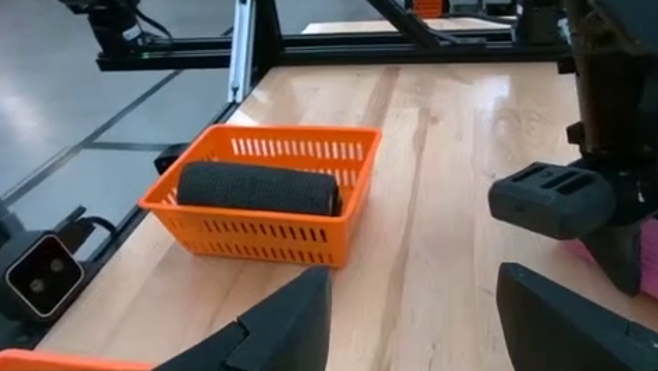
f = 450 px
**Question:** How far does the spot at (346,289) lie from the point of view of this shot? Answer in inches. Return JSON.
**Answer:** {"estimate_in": 11.7}

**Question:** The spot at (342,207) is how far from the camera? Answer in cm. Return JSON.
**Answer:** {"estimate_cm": 32.4}

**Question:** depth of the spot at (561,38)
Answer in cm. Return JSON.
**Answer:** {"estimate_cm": 54.1}

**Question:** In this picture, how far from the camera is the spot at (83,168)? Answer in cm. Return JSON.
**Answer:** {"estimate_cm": 199.6}

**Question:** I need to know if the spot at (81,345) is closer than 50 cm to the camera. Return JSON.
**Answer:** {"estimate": true}

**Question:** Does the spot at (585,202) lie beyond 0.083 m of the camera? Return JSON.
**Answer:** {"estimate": true}

